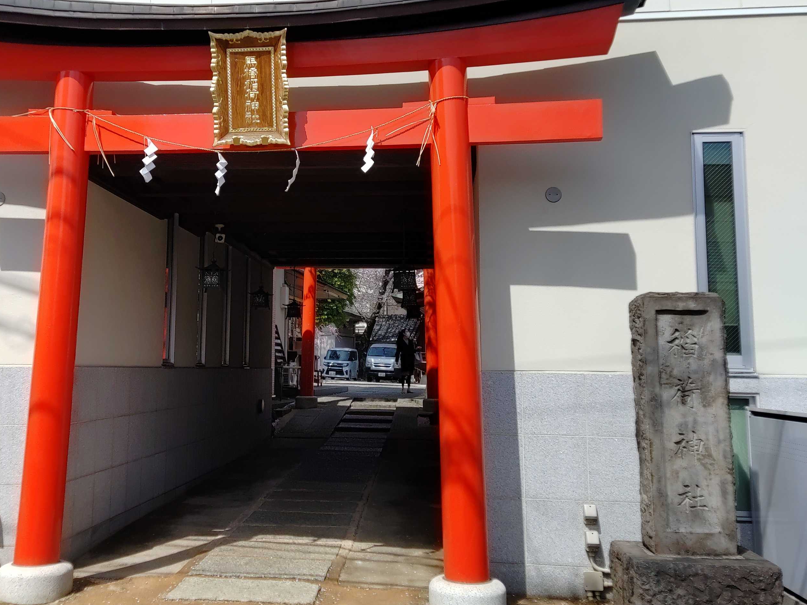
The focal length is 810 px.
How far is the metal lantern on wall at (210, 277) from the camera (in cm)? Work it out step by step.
Edges: (213, 260), (213, 289)
Physical size ≈ 37.3 cm
Size in pixels = 289 − 260 = 29 px
Depth = focal length × physical size / size in pixels = 810 × 37.3 / 29 = 1041.8 cm
